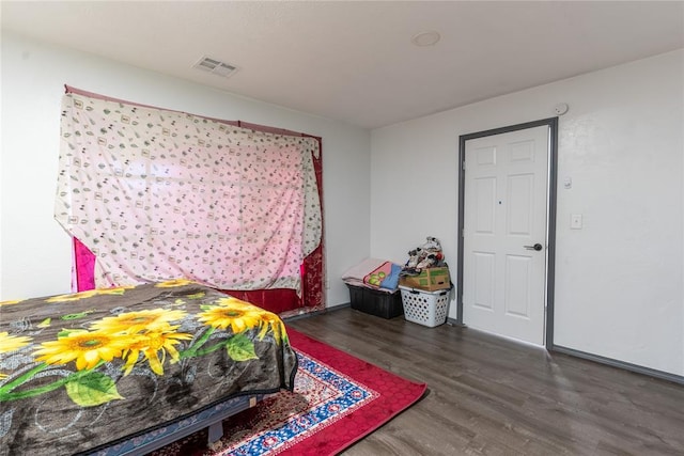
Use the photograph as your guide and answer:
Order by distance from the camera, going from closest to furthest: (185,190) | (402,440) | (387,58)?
(402,440) < (387,58) < (185,190)

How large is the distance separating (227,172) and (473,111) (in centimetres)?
263

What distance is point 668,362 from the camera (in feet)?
7.84

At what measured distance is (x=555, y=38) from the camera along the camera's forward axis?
217 centimetres

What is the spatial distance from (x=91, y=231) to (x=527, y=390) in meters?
3.38

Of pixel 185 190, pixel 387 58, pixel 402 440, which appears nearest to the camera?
pixel 402 440

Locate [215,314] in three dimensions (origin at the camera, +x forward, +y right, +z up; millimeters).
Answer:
(1825, -715, -489)

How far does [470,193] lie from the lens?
349 centimetres

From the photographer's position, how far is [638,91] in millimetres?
2484

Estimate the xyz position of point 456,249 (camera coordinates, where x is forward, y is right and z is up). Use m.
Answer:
(3.63, 1.29, -0.24)

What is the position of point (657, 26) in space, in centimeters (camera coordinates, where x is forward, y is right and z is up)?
(203, 198, 127)

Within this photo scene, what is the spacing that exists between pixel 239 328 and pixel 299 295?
2.03 metres

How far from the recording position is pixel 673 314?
7.79 ft

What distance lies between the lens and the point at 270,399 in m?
2.12

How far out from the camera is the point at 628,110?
2529 millimetres

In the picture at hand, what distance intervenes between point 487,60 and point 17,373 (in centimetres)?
322

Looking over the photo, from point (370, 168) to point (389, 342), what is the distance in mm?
2398

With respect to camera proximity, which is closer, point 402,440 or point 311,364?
point 402,440

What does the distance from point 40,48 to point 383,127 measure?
3396 millimetres

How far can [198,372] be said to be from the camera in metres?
1.57

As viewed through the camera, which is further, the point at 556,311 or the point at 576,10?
the point at 556,311

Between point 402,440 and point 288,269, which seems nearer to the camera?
point 402,440

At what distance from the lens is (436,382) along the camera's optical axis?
7.76 feet
